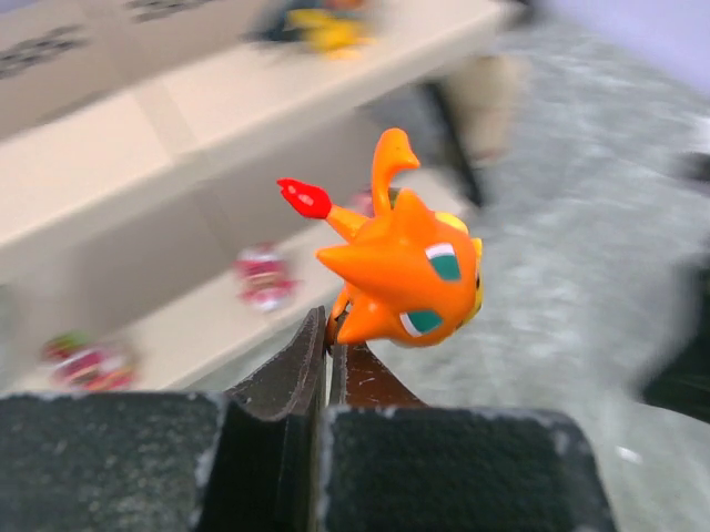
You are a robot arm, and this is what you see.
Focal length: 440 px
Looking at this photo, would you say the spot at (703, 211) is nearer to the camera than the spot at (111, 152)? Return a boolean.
false
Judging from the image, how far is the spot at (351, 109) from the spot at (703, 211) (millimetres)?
~429 mm
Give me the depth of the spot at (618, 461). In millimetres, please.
~343 mm
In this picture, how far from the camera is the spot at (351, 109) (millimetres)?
~266 mm
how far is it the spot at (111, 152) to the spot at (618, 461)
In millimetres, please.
~422 mm
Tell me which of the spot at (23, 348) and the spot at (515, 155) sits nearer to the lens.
the spot at (23, 348)
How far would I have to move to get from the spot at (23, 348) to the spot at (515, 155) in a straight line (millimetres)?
~565 mm
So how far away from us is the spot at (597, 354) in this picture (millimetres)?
~390 mm
